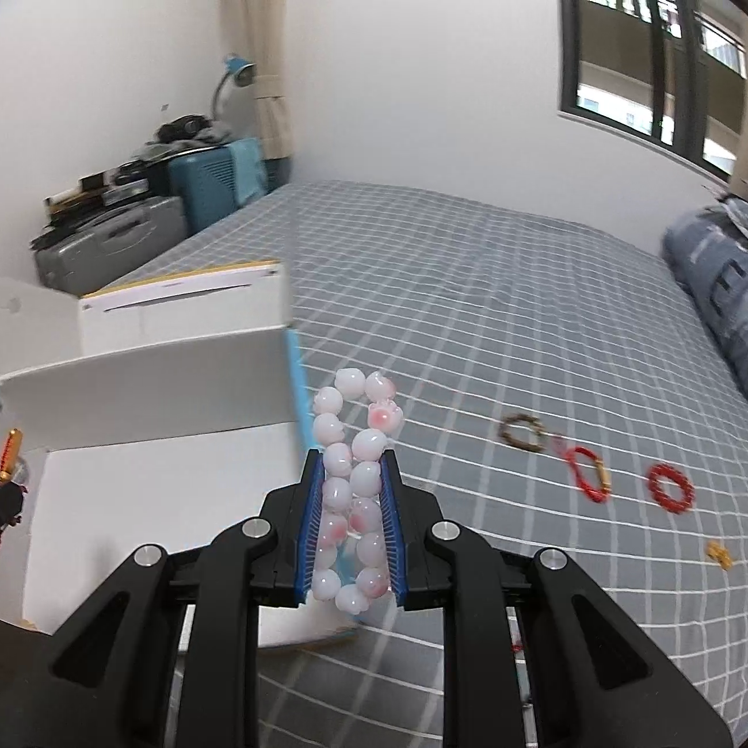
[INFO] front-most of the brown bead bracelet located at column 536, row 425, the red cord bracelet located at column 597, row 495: the red cord bracelet
